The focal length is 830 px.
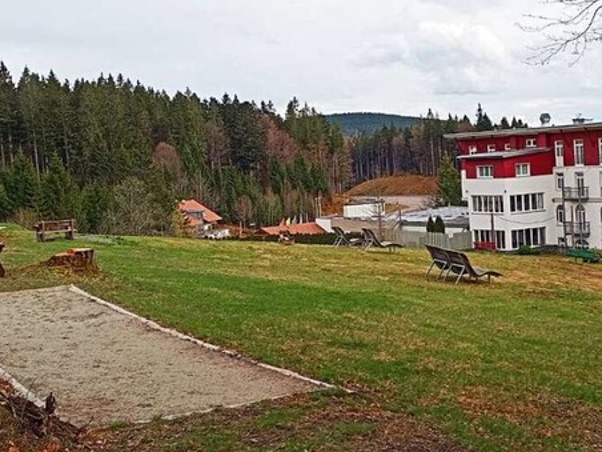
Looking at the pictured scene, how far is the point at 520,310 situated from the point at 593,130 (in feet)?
131

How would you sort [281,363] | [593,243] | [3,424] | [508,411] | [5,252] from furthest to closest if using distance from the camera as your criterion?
[593,243] → [5,252] → [281,363] → [508,411] → [3,424]

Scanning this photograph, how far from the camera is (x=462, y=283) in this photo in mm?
22174

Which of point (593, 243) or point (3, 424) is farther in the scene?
point (593, 243)

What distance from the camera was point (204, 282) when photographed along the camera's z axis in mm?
16888

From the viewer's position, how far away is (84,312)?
1306 cm

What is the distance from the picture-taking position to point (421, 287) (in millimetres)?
19904

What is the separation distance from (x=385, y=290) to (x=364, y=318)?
4941mm

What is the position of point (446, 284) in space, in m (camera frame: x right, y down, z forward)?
(3.75, 1.51, 21.26)

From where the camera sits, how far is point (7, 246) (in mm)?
23824

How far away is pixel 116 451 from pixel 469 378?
4.46 m

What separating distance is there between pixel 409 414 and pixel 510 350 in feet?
14.0

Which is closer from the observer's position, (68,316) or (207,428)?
(207,428)

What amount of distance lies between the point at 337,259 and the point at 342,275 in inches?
225

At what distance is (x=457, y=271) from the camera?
889 inches

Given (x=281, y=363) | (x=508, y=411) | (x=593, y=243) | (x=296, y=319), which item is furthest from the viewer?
(x=593, y=243)

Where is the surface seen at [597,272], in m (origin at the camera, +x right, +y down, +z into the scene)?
(12.52, 1.97, 34.80)

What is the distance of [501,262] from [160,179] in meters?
41.0

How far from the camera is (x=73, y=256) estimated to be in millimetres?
17095

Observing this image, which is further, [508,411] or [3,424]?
[508,411]

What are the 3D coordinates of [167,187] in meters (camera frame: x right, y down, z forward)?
(-11.42, -3.30, 71.04)

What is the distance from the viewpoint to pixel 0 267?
54.3ft

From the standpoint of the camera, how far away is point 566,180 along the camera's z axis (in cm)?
5510
